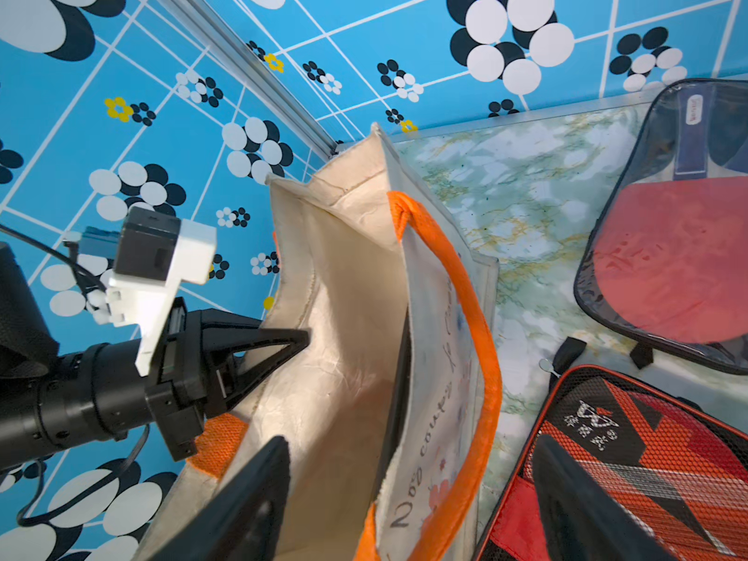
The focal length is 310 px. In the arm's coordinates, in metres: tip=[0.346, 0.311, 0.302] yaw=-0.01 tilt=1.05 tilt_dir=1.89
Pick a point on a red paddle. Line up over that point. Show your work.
Red paddle: pixel (699, 253)
Where the gripper would land: (542, 458)
Error right in the picture ≈ 0.175 m
Error up in the picture ≈ 0.162 m
Picture right, in the arm's axes = (cos(yaw), sin(yaw)) = (cos(-0.01), sin(-0.01)) = (1.000, -0.010)
Picture up, in the arm's axes = (-sin(yaw), cos(yaw)) = (0.010, 1.000)
Move = error right × picture right + error up × picture up = 0.175 × (1.000, -0.010) + 0.162 × (0.010, 1.000) = (0.177, 0.160) m
Goal = tip + move = (0.346, 0.311) + (0.177, 0.160) = (0.523, 0.471) m
Length of the move = √(0.177² + 0.160²) = 0.239 m
Already lined up (within 0.02 m)? 0.239 ≥ 0.02, so no
